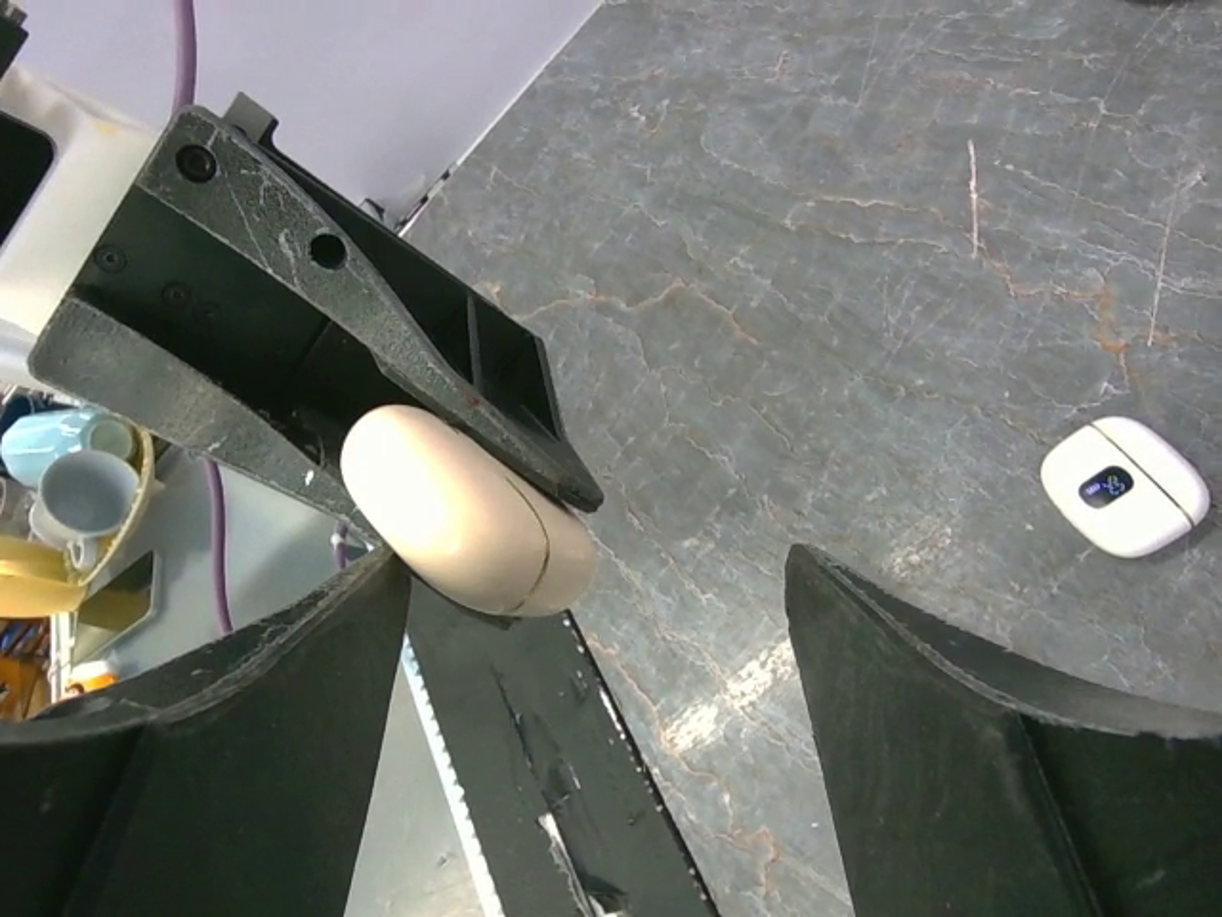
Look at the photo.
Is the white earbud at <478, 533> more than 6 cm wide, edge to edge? No
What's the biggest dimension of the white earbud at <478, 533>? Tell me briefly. Around 5 cm long.
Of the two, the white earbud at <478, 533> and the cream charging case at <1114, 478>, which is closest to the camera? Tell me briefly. Going with the white earbud.
